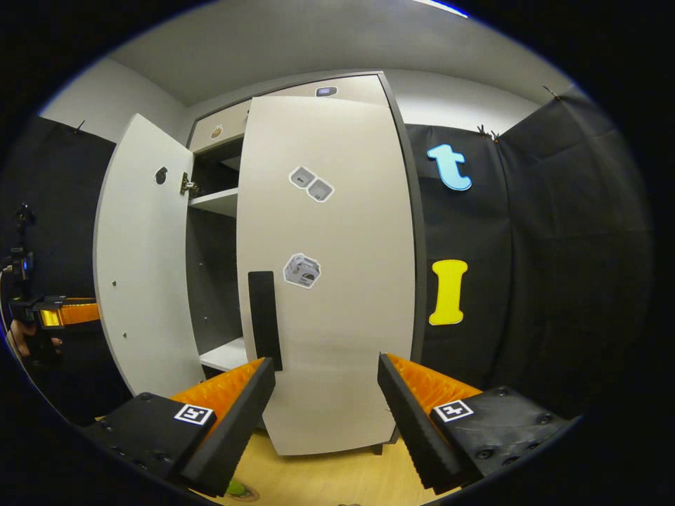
- camera-to-cabinet at pixel [214, 204] distance: 47.4 cm.
- depth reading for pixel [216, 216]: 55.4 cm.
- pixel [303, 365] camera depth: 29.5 cm.
- nearer to lens (pixel [301, 283] / pixel [377, 95]): Pixel [301, 283].
- pixel [302, 251] observed depth: 30.3 cm.
- estimated depth of pixel [399, 322]: 30.5 cm.
- estimated 3D distance, pixel [216, 216] to the cabinet at pixel [214, 204]: 9.2 cm.
